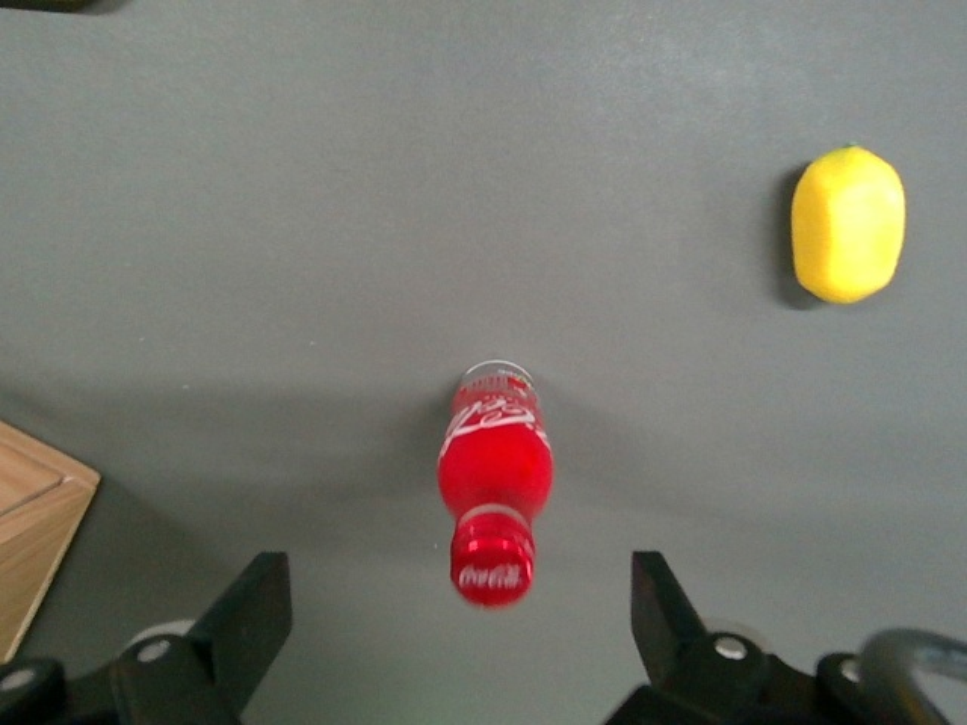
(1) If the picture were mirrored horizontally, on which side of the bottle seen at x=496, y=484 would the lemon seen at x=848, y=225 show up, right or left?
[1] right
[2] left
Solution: [2]
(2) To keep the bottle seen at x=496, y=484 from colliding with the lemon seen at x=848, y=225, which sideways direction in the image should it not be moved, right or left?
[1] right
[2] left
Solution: [1]
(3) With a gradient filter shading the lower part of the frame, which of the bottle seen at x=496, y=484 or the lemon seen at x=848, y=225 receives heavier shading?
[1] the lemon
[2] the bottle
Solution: [2]
